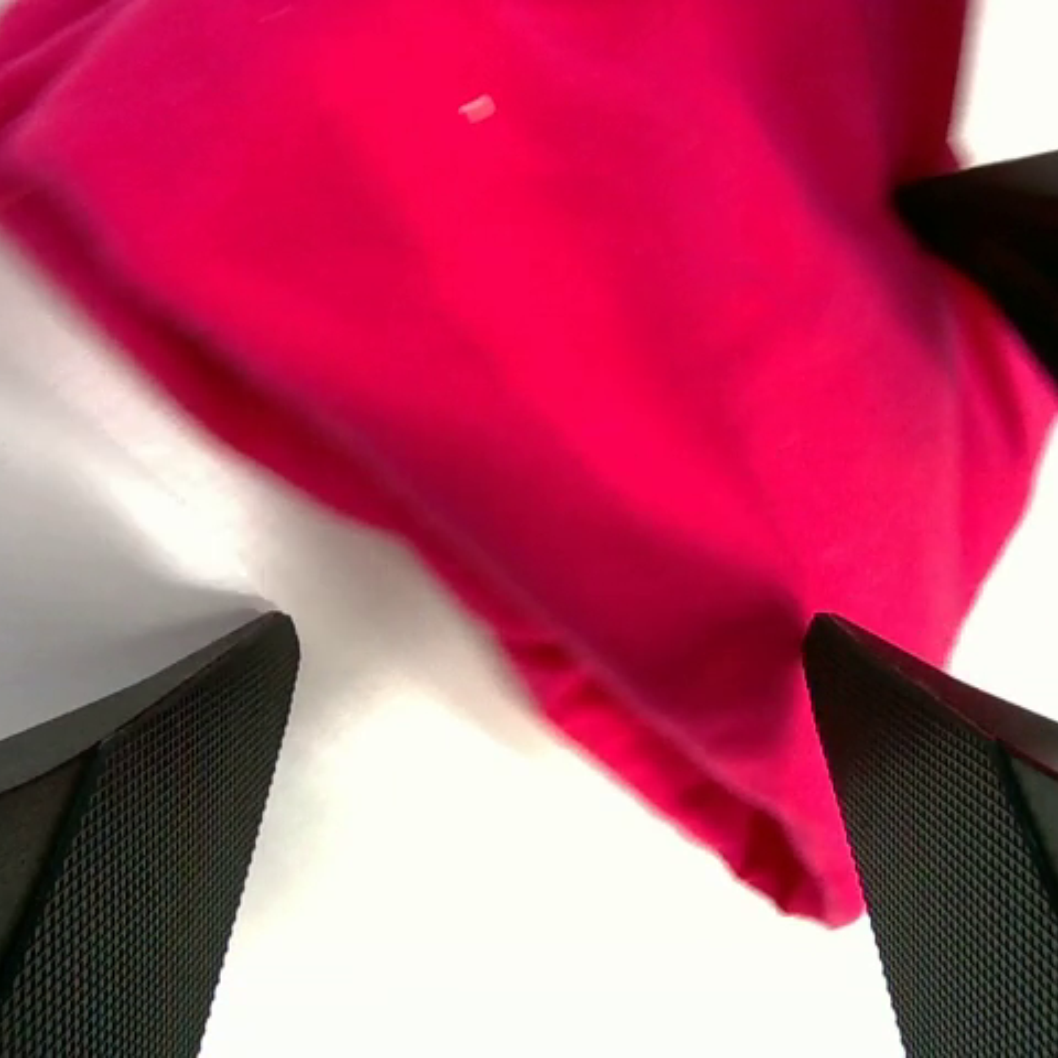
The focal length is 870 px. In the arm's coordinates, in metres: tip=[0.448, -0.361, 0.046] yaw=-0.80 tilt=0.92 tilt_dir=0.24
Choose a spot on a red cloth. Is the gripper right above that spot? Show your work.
Red cloth: pixel (552, 281)
Spot straight below the gripper: (546, 639)
Offset right in the picture ~ -0.008 m
Offset up in the picture ~ 0.058 m
Picture right, in the arm's axes = (cos(yaw), sin(yaw)) = (cos(-0.80), sin(-0.80)) = (0.697, -0.717)
Picture up, in the arm's axes = (-sin(yaw), cos(yaw)) = (0.717, 0.697)
Move = offset right * picture right + offset up * picture up = -0.008 * (0.697, -0.717) + 0.058 * (0.717, 0.697) = (0.036, 0.046) m
New position = tip + move = (0.448, -0.361) + (0.036, 0.046) = (0.484, -0.315) m
Distance to move = sqrt(0.036**2 + 0.046**2) = 0.058 m
Lined up (within 0.02 m)? 0.058 >= 0.02, so no
